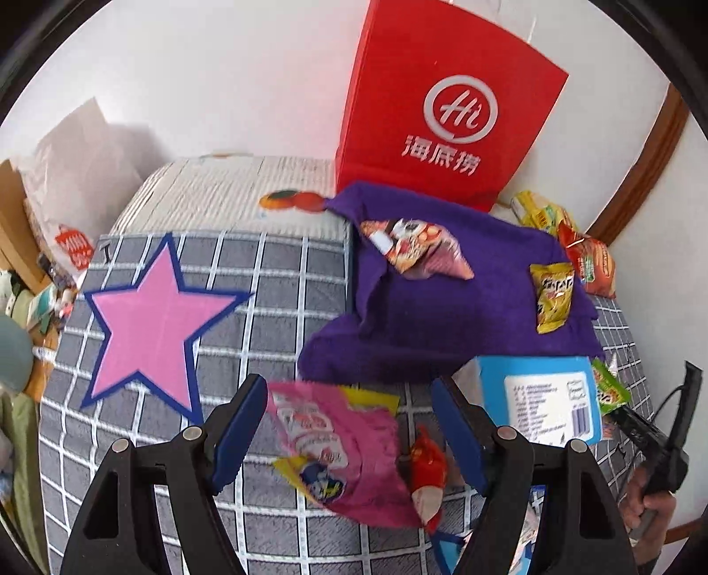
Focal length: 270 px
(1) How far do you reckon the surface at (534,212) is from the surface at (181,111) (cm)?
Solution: About 58.4cm apart.
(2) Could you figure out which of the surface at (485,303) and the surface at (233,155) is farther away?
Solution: The surface at (233,155) is the farther one.
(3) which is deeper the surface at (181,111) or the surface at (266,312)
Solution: The surface at (181,111) is further.
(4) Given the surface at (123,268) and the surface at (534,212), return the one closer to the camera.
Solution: That would be the surface at (123,268).
